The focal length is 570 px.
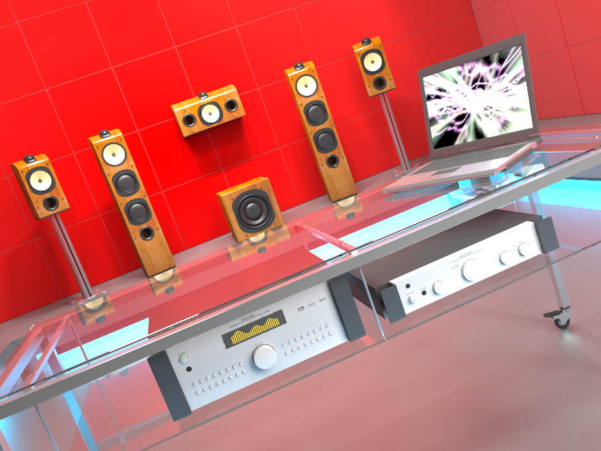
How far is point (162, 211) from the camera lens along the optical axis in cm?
450

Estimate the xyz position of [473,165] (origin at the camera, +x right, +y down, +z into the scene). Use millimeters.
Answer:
(433, -149, 1436)

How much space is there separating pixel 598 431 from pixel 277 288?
3.02 feet

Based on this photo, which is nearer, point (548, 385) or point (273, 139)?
point (548, 385)

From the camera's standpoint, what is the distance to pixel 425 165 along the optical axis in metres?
1.69

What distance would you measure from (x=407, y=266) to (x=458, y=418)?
2.06ft

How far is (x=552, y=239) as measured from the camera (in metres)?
1.31

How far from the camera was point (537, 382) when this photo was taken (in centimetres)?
171

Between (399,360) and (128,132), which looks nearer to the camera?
(399,360)

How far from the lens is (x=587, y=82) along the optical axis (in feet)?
13.2

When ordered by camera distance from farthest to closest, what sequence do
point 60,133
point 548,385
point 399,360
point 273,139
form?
point 273,139
point 60,133
point 399,360
point 548,385

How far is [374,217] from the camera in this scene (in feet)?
4.48

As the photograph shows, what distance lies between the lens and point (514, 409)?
1629 millimetres

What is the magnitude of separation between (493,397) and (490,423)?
0.41 ft

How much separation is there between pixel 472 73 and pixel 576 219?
1.59 feet

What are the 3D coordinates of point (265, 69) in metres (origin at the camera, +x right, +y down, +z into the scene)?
(-0.28, -1.24, 4.56)

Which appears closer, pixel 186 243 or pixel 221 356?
pixel 221 356

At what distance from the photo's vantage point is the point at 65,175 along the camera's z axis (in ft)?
14.1

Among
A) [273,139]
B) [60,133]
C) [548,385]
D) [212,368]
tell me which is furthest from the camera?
[273,139]

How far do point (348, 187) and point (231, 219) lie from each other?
907 millimetres

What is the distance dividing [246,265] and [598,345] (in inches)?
46.0

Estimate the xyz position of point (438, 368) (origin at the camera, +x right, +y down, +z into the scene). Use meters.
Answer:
(0.47, 0.49, 1.99)

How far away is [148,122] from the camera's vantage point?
439cm
